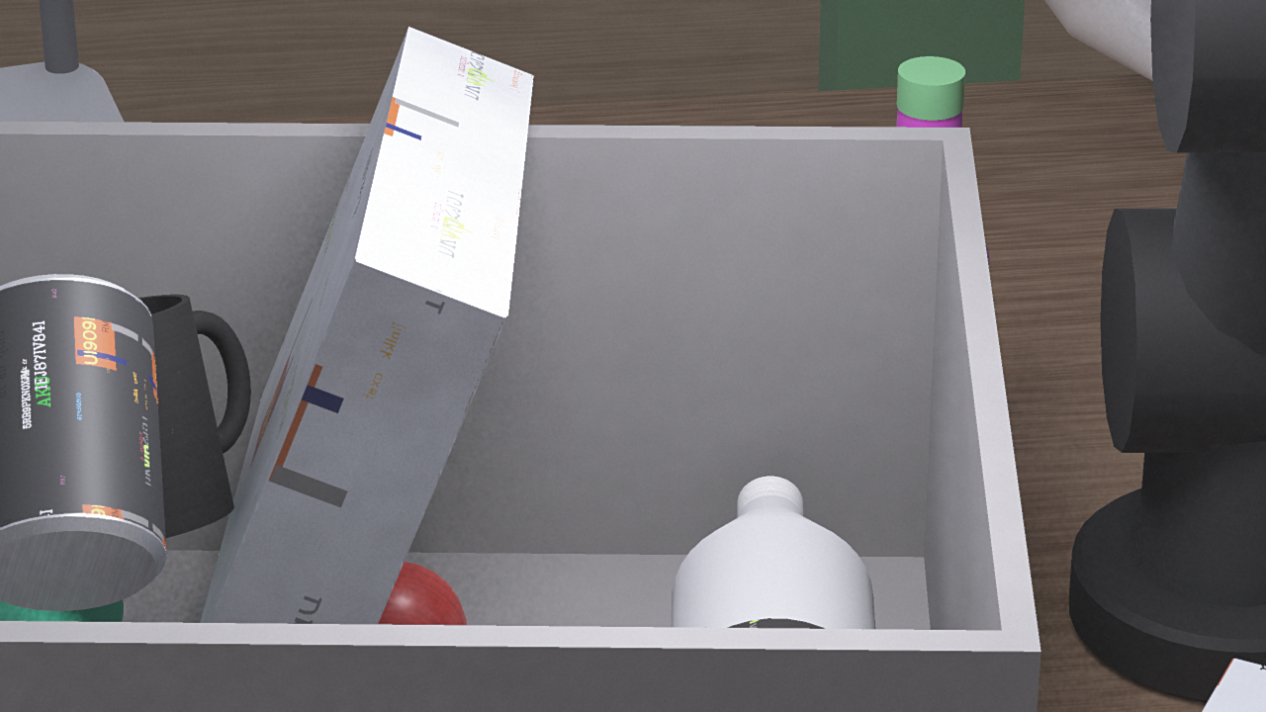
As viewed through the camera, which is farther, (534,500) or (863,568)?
(534,500)

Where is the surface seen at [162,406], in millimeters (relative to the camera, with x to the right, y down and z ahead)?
(-188, 20, 1409)

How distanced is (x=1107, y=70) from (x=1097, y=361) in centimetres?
222.5

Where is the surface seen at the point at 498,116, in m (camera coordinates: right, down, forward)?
(-0.056, -0.100, 1.466)

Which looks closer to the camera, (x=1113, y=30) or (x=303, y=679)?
(x=303, y=679)

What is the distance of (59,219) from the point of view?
1.566 meters

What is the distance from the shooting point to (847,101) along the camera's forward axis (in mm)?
2071

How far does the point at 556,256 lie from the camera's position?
61.82 inches

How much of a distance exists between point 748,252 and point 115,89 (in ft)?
8.148

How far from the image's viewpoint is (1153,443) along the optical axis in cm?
151.0

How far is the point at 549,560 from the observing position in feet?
5.397

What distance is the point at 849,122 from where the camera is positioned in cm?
204.8

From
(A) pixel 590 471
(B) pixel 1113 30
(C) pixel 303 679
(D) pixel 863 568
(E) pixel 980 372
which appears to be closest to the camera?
(C) pixel 303 679

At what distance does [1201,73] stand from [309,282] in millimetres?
426

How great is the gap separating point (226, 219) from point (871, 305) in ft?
0.950

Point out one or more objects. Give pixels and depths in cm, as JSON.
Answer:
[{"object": "box", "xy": [381, 347], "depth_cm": 126.6}]

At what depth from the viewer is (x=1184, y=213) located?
145.9 cm

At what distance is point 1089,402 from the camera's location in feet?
5.815
